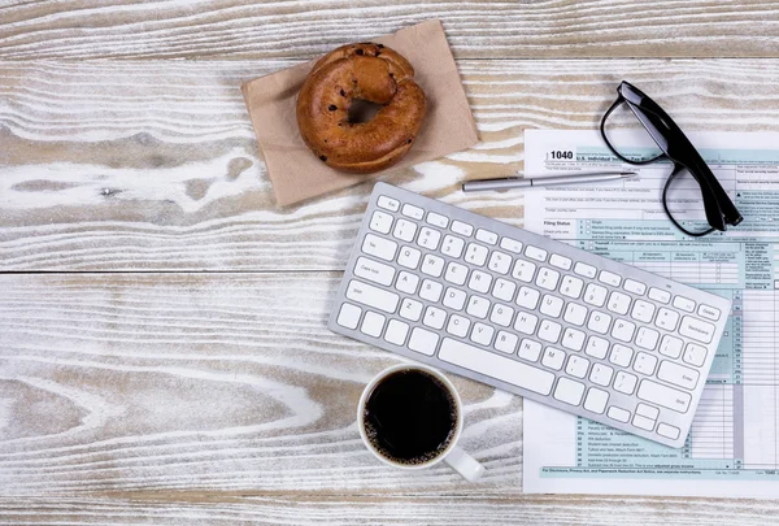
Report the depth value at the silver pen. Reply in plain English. The depth is 89.7 centimeters.
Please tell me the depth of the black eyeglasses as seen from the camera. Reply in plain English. The depth is 88.5 centimeters.
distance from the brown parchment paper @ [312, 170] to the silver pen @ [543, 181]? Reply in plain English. It's about 17.8 centimeters.
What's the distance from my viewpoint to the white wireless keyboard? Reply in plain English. 88.7 centimeters, roughly.
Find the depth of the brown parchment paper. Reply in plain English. I'd estimate 89.8 centimeters.
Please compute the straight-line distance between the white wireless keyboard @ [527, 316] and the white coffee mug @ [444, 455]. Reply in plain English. Roughly 12.5 centimeters in a straight line.
